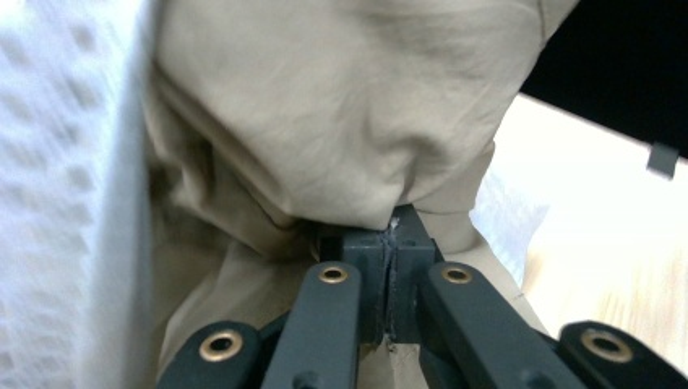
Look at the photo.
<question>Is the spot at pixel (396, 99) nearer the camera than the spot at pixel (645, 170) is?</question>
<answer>yes</answer>
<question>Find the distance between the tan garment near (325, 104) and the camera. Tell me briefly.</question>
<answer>Close to 7.8 centimeters.</answer>
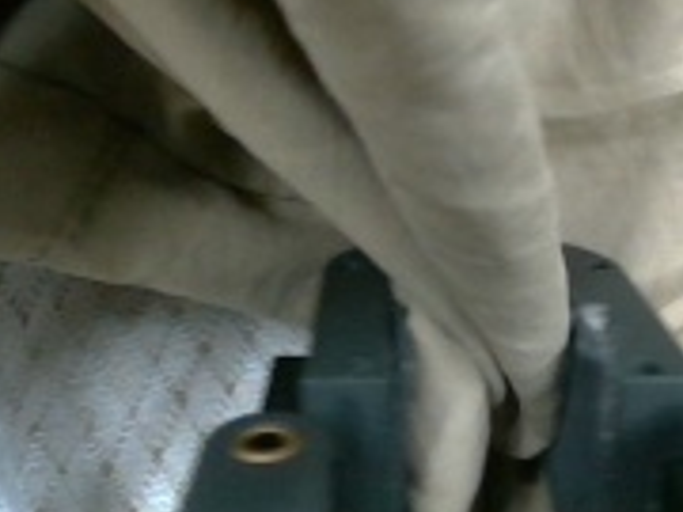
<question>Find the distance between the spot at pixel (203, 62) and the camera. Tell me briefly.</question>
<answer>Close to 7.7 centimeters.</answer>
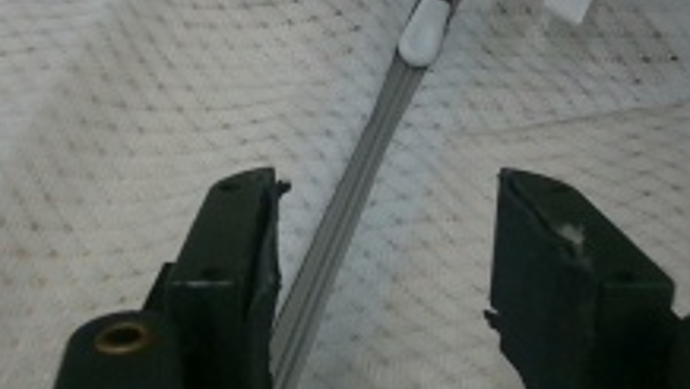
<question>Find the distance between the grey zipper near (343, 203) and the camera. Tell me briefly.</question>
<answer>Close to 16.7 centimeters.</answer>
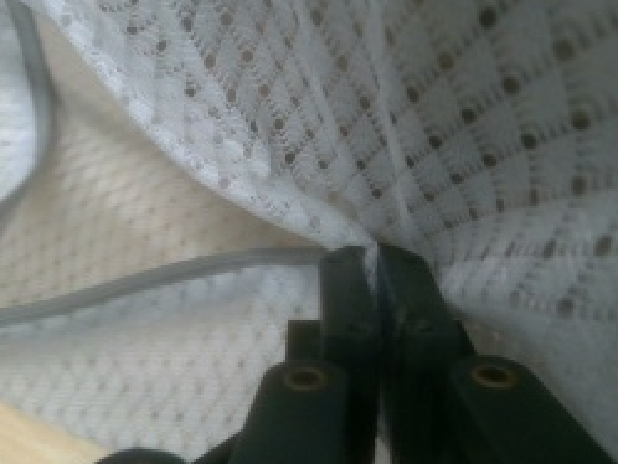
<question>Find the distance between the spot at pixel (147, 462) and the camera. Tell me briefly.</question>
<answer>Close to 5.7 centimeters.</answer>
